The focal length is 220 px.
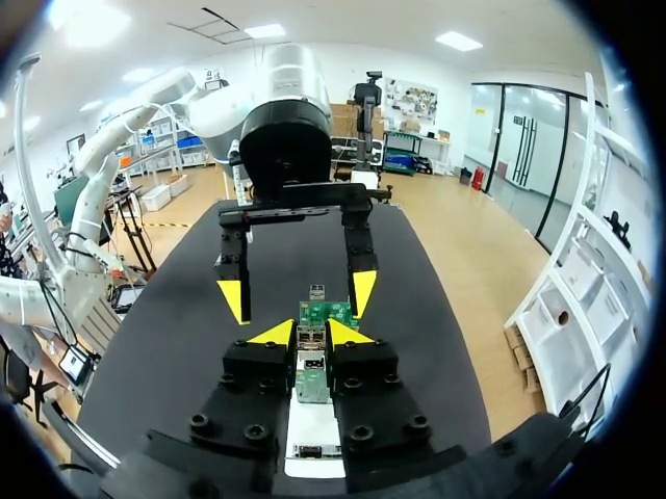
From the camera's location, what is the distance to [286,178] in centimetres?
17.2

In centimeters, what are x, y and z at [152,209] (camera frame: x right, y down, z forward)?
(-244.3, -49.0, 251.7)

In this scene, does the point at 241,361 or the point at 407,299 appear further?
the point at 407,299

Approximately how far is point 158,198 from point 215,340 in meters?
3.195

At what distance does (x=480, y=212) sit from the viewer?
2.476 metres

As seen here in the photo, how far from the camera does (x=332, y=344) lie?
8.8 centimetres

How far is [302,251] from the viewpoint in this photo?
1.726 feet

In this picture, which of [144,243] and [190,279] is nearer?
[190,279]

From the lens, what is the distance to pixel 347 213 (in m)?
0.181

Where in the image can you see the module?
(310, 367)

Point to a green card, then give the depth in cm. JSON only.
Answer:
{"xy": [330, 311], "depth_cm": 22.4}

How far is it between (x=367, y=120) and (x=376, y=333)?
7.513ft

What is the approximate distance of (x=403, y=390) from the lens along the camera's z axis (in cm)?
6.1

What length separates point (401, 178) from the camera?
3354 millimetres

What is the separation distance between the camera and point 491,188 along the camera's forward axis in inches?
125.42

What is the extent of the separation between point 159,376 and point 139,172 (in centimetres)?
647.5

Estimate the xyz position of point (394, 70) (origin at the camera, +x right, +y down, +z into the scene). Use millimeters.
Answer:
(1406, -3235, 2989)

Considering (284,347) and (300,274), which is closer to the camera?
(284,347)

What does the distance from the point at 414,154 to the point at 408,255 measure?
380.0 centimetres
